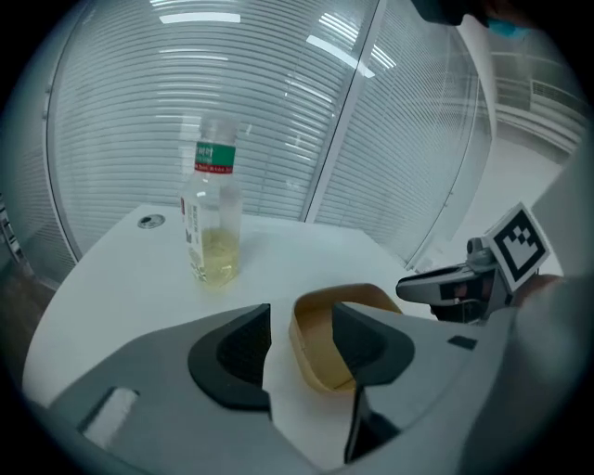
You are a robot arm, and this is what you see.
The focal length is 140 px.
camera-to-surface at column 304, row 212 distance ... 19 inches
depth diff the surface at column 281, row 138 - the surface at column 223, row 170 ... 9 inches
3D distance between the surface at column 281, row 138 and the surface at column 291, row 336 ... 17 inches
